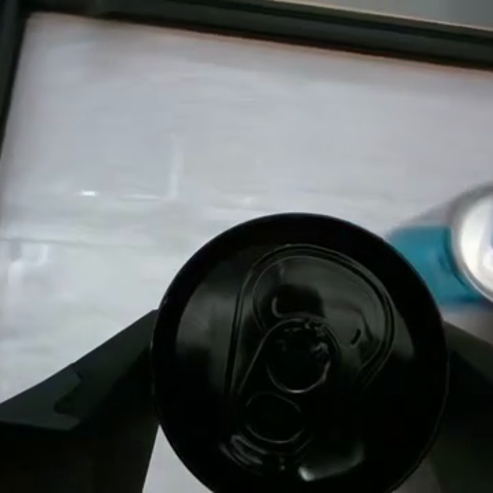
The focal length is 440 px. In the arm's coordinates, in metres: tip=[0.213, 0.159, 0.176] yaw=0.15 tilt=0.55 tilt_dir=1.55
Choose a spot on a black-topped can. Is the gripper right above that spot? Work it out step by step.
Black-topped can: at (297, 348)
Where the gripper would land: (274, 328)
Gap right in the image ≈ -0.001 m
Gap up in the image ≈ -0.004 m
Image right, in the arm's axes = (cos(yaw), sin(yaw)) = (cos(0.15), sin(0.15)) = (0.989, 0.149)
Image up, in the arm's axes = (-sin(yaw), cos(yaw)) = (-0.149, 0.989)
Move = gap right × image right + gap up × image up = -0.001 × (0.989, 0.149) + (-0.004) × (-0.149, 0.989) = (0.000, -0.004) m
Goal = tip + move = (0.213, 0.159) + (0.000, -0.004) = (0.213, 0.155) m
Length of the move = √(0.000² + (-0.004)²) = 0.004 m
Lined up (within 0.02 m)? 0.004 < 0.02, so yes
